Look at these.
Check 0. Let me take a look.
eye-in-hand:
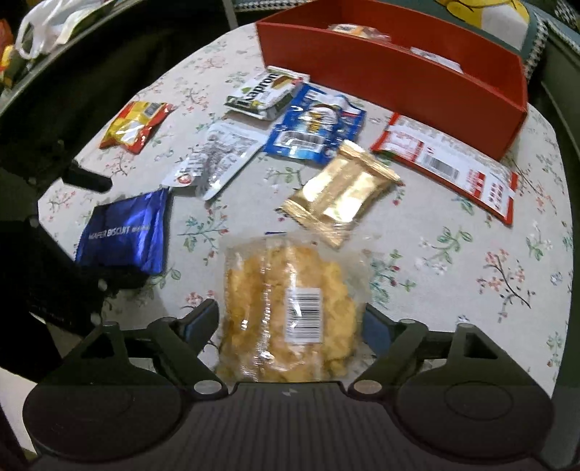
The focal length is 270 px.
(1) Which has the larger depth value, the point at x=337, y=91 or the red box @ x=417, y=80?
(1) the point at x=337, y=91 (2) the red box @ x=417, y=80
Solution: 1
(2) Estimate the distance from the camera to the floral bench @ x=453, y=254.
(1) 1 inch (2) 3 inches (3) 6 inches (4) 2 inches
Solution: 3
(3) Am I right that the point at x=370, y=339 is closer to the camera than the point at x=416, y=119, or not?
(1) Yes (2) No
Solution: 1
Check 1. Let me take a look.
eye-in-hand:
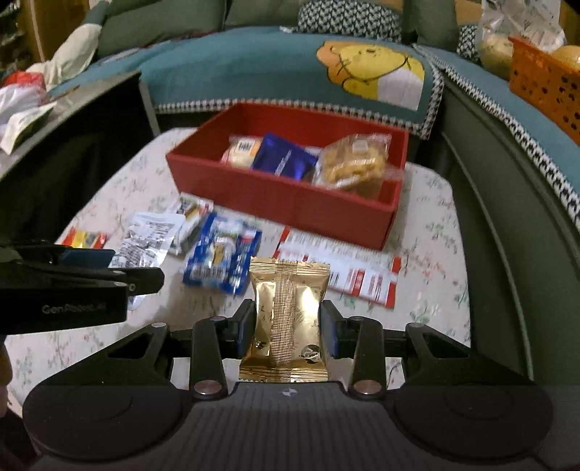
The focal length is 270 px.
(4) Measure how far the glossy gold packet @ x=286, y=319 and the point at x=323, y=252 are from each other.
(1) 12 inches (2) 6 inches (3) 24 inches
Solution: 2
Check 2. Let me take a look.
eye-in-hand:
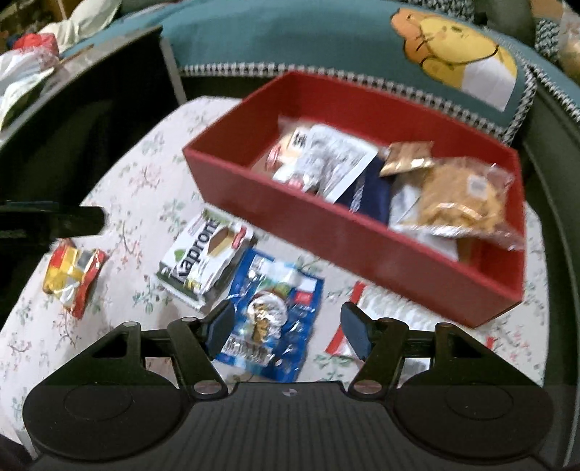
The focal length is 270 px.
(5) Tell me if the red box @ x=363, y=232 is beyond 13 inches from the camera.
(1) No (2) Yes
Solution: 1
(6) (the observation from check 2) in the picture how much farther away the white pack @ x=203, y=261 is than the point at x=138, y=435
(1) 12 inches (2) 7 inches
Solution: 2
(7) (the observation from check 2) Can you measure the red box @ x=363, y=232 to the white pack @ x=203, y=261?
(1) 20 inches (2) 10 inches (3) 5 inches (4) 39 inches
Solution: 3
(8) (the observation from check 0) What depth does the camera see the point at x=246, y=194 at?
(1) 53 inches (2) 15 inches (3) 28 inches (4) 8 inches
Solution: 4
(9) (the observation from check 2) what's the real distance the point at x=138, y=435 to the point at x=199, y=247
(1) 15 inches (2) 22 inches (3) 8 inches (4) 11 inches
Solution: 3
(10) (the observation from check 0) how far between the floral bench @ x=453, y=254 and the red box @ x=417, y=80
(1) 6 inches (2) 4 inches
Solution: 1
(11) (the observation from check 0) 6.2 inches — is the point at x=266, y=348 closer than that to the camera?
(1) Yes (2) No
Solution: 1
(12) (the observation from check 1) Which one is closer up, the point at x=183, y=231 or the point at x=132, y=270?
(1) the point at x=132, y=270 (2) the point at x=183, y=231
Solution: 1
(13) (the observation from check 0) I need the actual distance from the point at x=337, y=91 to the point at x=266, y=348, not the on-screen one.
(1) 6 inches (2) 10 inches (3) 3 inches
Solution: 2
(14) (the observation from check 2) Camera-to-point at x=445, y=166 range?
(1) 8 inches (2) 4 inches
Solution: 1
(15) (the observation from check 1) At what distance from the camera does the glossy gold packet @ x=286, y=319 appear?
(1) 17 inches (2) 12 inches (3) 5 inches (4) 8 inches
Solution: 3
